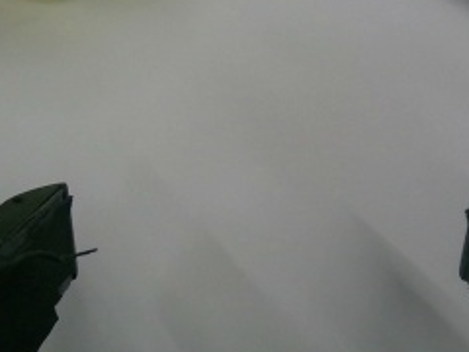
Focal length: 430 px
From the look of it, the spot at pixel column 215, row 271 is 5.0 in from the camera.
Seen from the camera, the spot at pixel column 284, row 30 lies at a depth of 6.6 in.
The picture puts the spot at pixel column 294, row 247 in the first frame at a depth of 5.0 in.
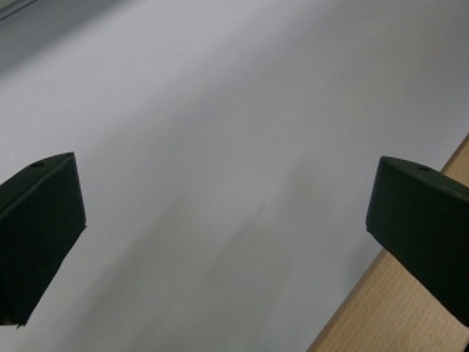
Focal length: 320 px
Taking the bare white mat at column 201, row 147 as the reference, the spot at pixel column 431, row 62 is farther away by 1.4 in.
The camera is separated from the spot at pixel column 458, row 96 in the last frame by 6.8 in.
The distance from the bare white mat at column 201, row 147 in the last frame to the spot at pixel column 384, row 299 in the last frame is 4.0 in.
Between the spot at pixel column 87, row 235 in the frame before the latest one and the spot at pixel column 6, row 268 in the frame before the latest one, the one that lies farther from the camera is the spot at pixel column 87, row 235 in the frame before the latest one.
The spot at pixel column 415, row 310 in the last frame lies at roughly 5.4 in from the camera.
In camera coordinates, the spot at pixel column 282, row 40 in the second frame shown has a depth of 7.2 in.
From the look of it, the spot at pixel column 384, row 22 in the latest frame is 7.7 in from the camera.
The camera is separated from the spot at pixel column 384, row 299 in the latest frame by 5.5 in.
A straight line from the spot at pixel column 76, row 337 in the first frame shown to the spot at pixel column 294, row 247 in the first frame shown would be 2.7 in long.
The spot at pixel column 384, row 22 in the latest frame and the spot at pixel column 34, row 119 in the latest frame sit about 8.0 in from each other.
